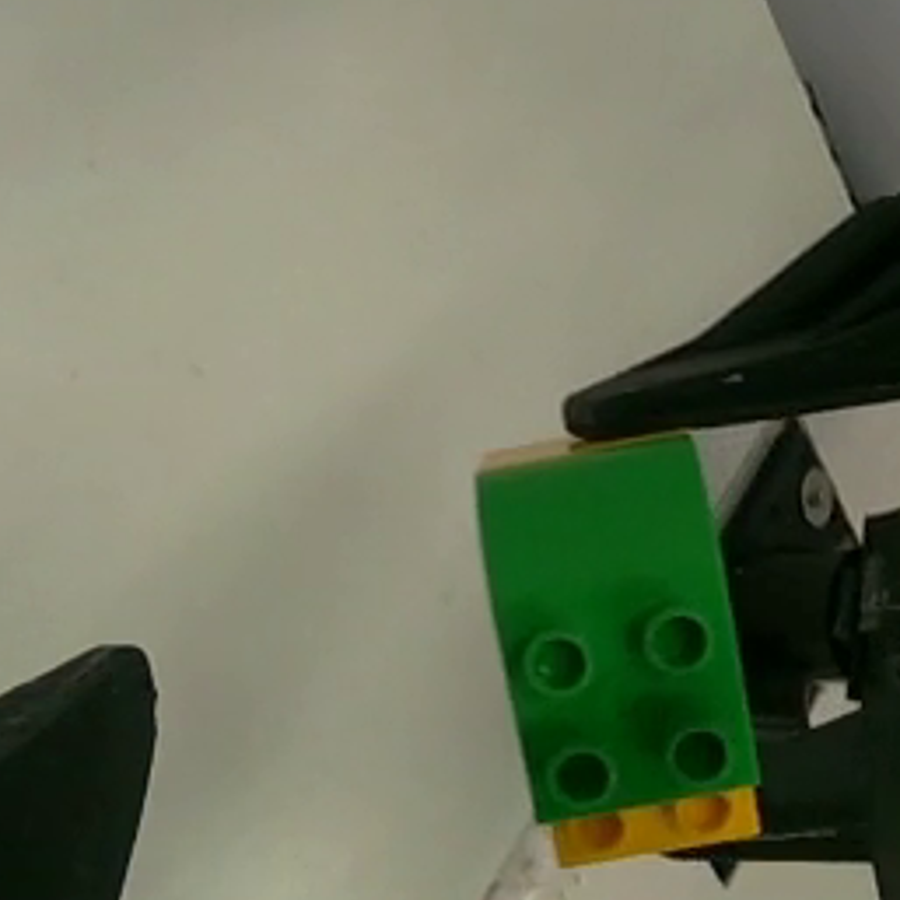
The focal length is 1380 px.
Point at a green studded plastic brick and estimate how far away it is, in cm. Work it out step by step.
Location: (604, 558)
Opposite edges: (583, 449), (646, 804)
Span in pixels = √((646 − 583)² + (804 − 449)²) = 361 px
Real span ≈ 4.9 cm
Distance = focal length × real span ÷ span in pixels = 1380 × 4.9 ÷ 361 = 18.7 cm
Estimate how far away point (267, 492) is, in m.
0.441
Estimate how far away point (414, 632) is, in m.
0.489
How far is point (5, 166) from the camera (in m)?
0.376
